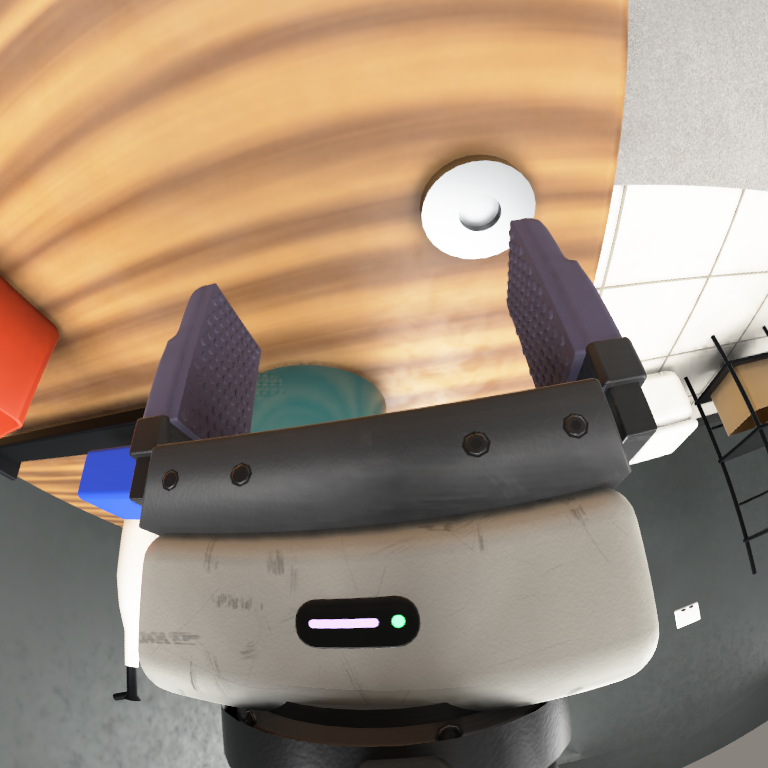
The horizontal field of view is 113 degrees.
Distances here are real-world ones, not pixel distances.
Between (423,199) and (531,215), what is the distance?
0.203ft

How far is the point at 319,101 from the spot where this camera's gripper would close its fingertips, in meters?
0.101

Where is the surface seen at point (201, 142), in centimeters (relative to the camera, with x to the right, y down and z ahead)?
(-8.9, -11.8, 15.1)

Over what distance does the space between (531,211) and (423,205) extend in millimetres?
61

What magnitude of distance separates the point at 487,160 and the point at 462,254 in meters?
0.061

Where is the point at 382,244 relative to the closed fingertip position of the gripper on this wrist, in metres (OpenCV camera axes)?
(0.004, -0.049, 0.089)

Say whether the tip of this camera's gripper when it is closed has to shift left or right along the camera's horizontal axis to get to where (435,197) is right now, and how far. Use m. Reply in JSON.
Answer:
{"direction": "right", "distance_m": 0.032}

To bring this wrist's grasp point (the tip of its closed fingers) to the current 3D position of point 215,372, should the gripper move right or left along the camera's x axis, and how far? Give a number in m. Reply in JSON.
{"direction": "left", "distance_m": 0.046}

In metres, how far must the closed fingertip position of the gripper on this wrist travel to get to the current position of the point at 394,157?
0.092

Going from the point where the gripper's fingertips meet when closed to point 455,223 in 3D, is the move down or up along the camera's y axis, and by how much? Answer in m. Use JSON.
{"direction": "up", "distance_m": 0.056}

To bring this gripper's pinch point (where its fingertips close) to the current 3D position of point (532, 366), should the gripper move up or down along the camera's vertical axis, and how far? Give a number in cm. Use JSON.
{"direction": "down", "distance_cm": 2.6}

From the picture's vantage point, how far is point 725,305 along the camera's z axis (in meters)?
1.427

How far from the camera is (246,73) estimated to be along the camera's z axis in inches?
4.98

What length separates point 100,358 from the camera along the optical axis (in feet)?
0.899

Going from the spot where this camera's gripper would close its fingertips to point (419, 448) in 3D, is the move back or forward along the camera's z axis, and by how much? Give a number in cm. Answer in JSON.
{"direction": "back", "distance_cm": 6.2}

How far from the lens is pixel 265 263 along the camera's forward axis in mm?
220

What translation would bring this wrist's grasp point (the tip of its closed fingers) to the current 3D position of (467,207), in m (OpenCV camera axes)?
(0.051, -0.064, 0.067)

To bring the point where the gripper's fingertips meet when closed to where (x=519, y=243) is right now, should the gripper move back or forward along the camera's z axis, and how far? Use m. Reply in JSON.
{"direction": "back", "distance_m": 0.025}

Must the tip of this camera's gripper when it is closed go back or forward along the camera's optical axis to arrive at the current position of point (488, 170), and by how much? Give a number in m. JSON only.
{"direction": "forward", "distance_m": 0.043}

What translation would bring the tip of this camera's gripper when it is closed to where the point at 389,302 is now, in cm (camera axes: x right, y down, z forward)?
(0.9, -2.3, 12.8)
